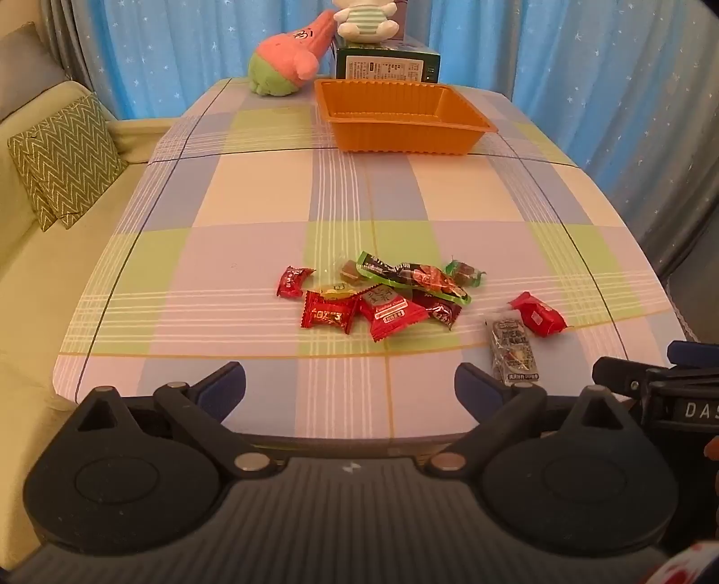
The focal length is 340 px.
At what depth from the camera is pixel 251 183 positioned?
439mm

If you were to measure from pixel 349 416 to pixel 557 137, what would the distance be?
1.068m

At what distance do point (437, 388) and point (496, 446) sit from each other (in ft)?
0.727

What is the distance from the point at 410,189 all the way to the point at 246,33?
836mm

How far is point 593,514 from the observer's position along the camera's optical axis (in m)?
0.036

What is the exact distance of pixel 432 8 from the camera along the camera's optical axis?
2.133 ft

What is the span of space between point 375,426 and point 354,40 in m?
0.656

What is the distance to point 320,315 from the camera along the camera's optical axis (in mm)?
300

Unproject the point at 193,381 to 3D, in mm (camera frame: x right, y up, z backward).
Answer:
(-139, -85, -265)

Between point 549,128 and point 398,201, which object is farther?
point 549,128

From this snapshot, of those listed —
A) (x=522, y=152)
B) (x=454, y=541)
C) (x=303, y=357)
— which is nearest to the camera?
(x=454, y=541)

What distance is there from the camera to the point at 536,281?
355 mm

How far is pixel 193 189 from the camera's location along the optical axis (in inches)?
16.88

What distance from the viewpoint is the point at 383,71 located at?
55.8cm

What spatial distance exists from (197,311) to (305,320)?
0.366 ft

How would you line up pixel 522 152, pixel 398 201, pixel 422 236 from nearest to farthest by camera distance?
pixel 422 236
pixel 398 201
pixel 522 152

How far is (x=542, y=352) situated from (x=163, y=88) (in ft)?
4.759

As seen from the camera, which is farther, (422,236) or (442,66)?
(442,66)

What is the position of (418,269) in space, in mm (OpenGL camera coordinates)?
(63, 14, -310)

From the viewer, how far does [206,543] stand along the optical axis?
0.121 feet

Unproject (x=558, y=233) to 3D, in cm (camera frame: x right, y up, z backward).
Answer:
(29.8, 7.3, -41.1)

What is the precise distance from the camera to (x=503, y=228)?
0.408m

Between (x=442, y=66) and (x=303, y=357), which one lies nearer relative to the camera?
(x=303, y=357)
